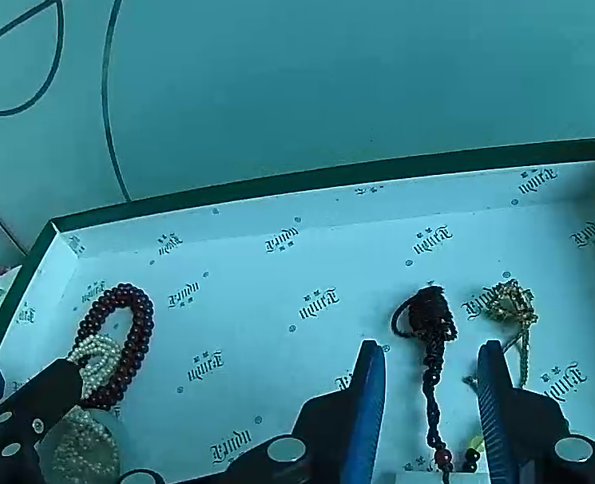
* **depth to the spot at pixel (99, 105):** 11in
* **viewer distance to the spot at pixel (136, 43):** 10in
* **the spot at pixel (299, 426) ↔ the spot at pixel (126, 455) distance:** 5in
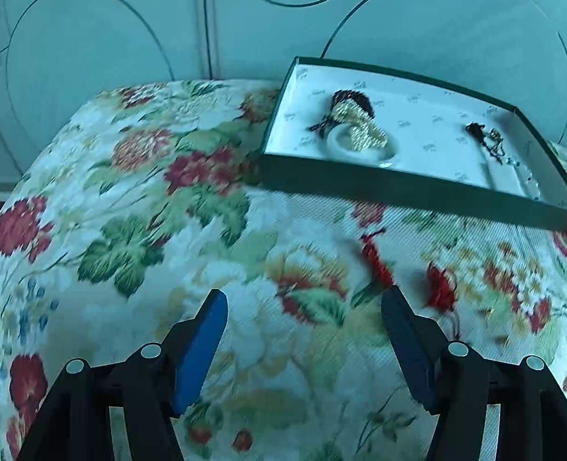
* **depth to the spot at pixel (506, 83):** 12in
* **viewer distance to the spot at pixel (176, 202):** 8in
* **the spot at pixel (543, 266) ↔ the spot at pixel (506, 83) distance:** 12in
